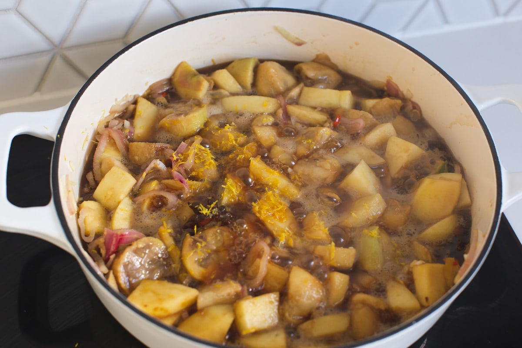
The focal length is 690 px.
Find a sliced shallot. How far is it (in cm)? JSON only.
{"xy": [104, 145], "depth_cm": 47.8}
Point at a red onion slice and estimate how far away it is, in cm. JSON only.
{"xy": [118, 240], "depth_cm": 43.1}
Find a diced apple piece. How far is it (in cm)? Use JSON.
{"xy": [162, 297], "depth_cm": 40.1}
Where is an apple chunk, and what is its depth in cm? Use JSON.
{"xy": [436, 196], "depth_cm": 46.0}
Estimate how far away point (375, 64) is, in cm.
52.2
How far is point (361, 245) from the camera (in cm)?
44.0
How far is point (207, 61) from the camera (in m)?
0.537
